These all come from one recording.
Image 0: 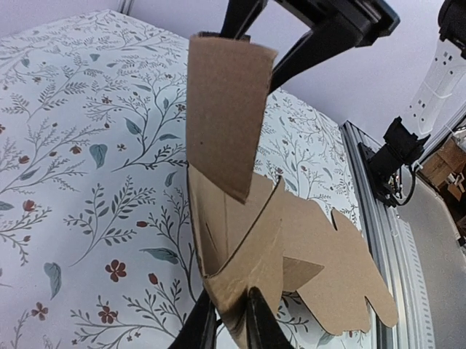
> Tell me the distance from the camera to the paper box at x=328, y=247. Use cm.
approximately 27.3 cm
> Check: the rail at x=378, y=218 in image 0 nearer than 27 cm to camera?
no
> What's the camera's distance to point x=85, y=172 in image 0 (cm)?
approximately 20.6 cm
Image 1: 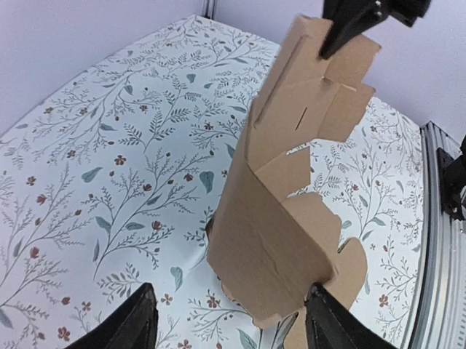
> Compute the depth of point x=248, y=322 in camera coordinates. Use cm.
approximately 23.5 cm
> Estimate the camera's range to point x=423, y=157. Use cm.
approximately 44.5 cm
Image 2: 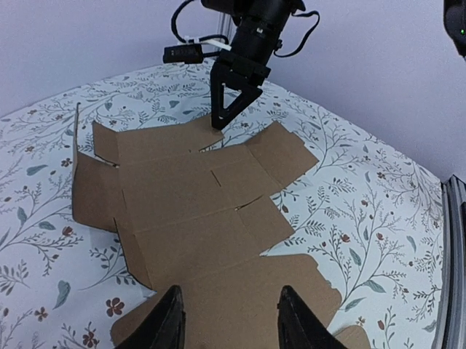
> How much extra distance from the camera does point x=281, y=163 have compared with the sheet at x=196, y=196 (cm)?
approximately 4.3 cm
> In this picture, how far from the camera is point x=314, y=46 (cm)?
approximately 53.3 cm
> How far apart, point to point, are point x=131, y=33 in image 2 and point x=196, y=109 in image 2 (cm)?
approximately 26.3 cm
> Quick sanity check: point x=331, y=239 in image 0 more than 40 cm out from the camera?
no
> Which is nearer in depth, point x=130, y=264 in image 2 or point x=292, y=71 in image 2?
point x=130, y=264 in image 2
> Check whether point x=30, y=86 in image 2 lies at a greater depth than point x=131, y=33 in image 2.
no
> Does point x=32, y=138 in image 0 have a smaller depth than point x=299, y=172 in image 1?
yes
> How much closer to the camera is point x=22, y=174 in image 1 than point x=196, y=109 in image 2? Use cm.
14.2 cm
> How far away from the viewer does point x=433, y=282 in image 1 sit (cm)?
approximately 28.3 cm
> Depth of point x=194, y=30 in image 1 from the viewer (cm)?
approximately 56.1 cm
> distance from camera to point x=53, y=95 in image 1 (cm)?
approximately 37.2 cm
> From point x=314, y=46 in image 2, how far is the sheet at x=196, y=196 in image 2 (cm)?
approximately 48.9 cm
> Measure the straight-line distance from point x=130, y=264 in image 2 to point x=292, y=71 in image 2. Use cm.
approximately 59.2 cm
